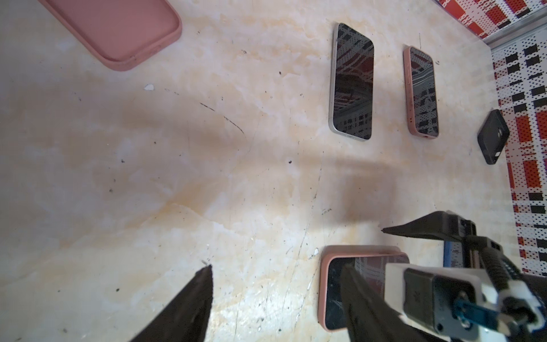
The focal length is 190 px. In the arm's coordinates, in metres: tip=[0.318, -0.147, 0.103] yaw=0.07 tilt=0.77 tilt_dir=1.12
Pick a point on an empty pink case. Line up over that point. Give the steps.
Empty pink case: at (118, 29)
Spot straight below the gripper: (230, 245)
Error right in the image ≈ -0.100 m
Error up in the image ≈ 0.165 m
Image right, in the arm's axes = (cos(yaw), sin(yaw)) = (cos(0.07), sin(0.07)) = (0.998, 0.070)
Image up, in the arm's axes = (-sin(yaw), cos(yaw)) = (-0.070, 0.998)
Move = error right × image right + error up × image up = -0.100 × (0.998, 0.070) + 0.165 × (-0.070, 0.998) = (-0.111, 0.158) m
Goal = tip + move = (0.318, -0.147) + (-0.111, 0.158) = (0.207, 0.011) m
Distance to move = √((-0.111)² + 0.158²) = 0.193 m
Lined up to begin with (within 0.02 m)? 0.193 ≥ 0.02, so no
